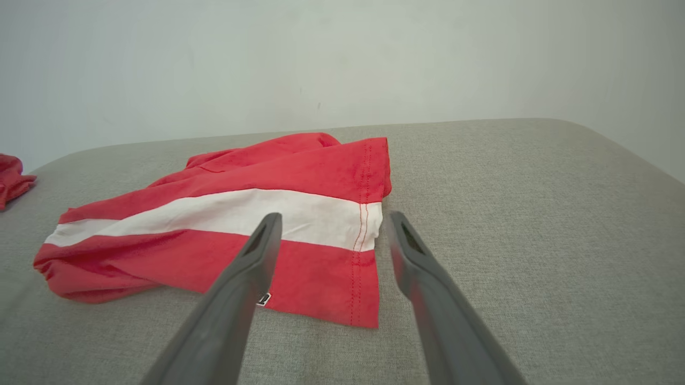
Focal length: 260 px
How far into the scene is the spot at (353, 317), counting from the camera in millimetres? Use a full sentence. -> The estimated depth of the spot at (353, 317) from the camera is 177 mm.
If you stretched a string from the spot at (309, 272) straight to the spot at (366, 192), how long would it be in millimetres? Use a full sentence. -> Measured in 3D, the distance from the spot at (309, 272) to the spot at (366, 192) is 75 mm.
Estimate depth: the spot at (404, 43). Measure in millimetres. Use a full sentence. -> The spot at (404, 43) has a depth from the camera of 527 mm.
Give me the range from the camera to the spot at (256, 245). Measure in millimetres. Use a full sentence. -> The spot at (256, 245) appears at a camera distance of 94 mm.
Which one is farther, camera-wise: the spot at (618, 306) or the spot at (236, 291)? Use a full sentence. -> Of the spot at (618, 306) and the spot at (236, 291), the one with the larger depth is the spot at (618, 306).
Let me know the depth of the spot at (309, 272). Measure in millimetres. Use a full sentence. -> The depth of the spot at (309, 272) is 192 mm.
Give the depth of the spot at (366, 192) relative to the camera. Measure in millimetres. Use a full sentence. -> From the viewpoint of this photo, the spot at (366, 192) is 204 mm away.
